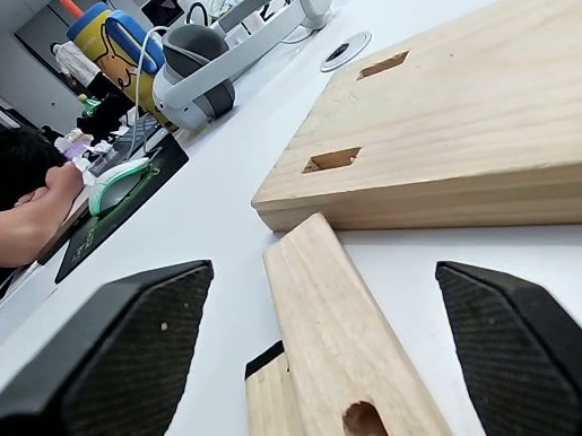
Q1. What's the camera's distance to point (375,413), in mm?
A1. It's about 87 millimetres away.

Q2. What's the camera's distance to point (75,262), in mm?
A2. It's about 490 millimetres away.

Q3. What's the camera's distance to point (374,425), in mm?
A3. It's about 86 millimetres away.

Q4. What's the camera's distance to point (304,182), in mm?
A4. It's about 180 millimetres away.

